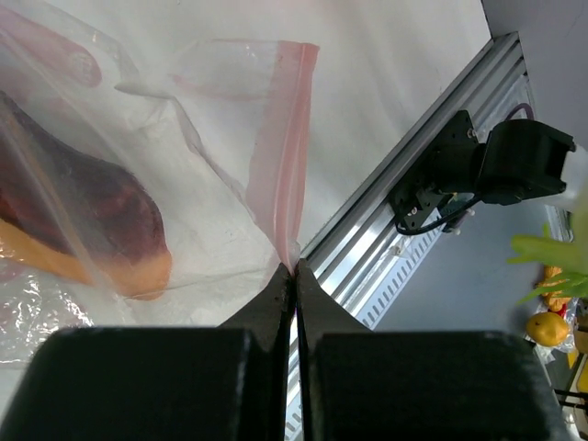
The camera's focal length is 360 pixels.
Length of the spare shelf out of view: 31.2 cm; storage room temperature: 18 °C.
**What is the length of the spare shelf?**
31.2 cm

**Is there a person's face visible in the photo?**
No, there is no face visible in the photo.

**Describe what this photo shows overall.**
A wrist-mounted or hand-held gripper with dark jaws is over a pale surface, with its tips at the edge of a clear plastic bag. A reddish-brown and orange item lies under or inside clear plastic on the left. On the right are a metal rail, a black device with a cable, and some blurry green and yellow-orange things.

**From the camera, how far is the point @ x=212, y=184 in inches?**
About 12.6 inches.

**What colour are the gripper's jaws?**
The gripper's jaws are black.

